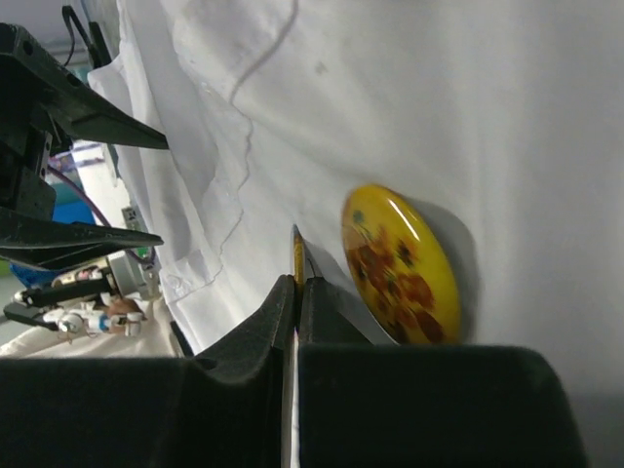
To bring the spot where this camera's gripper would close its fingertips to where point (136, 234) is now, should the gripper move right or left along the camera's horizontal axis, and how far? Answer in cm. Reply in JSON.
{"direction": "left", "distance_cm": 11.8}

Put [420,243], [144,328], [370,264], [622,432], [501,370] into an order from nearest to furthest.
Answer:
[501,370] → [622,432] → [420,243] → [370,264] → [144,328]

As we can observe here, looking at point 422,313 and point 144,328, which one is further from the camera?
point 144,328

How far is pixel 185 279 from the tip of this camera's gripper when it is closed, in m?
0.21

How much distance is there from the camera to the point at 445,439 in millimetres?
29

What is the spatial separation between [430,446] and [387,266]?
0.230 feet

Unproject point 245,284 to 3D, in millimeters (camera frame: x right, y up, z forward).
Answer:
(-39, -29, 250)

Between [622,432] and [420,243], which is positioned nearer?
[622,432]

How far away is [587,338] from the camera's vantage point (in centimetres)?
6.1

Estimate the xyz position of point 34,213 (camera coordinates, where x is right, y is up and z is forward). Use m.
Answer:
(-0.184, 0.014, 0.283)

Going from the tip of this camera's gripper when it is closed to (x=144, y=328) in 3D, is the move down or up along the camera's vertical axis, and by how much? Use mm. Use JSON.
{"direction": "down", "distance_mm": 269}

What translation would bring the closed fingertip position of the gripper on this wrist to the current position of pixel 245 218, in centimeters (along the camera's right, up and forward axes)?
(-3.0, 2.5, 5.4)

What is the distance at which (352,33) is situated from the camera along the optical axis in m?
0.08

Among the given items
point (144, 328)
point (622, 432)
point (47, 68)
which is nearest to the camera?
point (622, 432)

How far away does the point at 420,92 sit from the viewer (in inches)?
2.91

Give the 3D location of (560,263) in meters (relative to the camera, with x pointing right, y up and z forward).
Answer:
(0.037, -0.004, 0.062)

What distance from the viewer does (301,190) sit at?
5.38 inches

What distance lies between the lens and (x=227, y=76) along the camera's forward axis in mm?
111

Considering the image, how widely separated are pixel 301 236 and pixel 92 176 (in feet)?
9.65

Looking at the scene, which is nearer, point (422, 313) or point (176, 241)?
point (422, 313)

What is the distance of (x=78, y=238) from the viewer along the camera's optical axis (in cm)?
26.3

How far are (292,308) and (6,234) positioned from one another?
0.20m

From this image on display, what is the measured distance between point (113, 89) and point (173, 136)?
0.16 m

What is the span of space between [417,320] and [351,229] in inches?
1.11

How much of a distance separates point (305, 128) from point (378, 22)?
3.1 cm

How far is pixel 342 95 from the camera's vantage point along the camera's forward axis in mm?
90

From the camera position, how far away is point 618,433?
63mm
